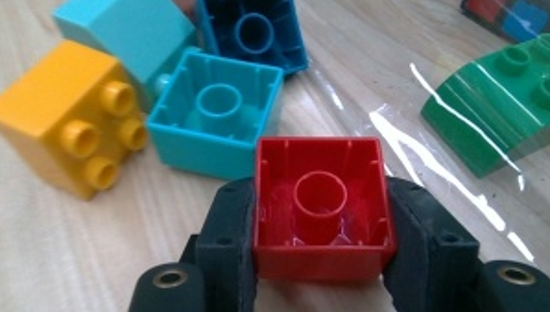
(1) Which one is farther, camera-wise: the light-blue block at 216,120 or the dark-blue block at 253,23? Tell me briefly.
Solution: I think the dark-blue block.
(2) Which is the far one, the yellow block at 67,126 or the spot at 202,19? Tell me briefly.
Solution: Farther: the spot at 202,19
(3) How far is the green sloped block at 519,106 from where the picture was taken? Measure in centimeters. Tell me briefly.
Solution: It's about 12.2 cm away.
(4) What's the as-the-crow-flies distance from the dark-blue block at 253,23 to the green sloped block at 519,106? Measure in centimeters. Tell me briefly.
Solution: roughly 9.0 cm
